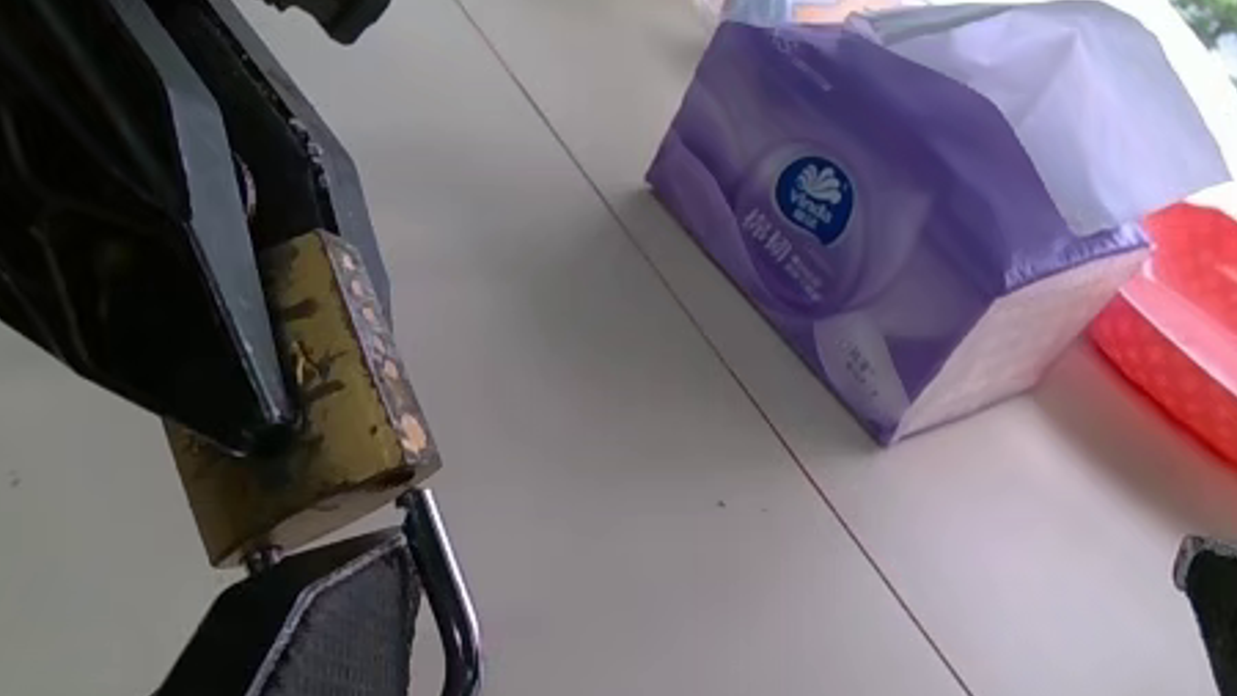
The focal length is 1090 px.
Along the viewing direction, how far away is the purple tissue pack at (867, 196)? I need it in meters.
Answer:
About 0.319 meters.
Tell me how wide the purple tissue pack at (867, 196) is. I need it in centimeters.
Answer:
It's about 9.1 centimeters across.
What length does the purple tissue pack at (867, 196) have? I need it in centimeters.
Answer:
That's around 15.6 centimeters.
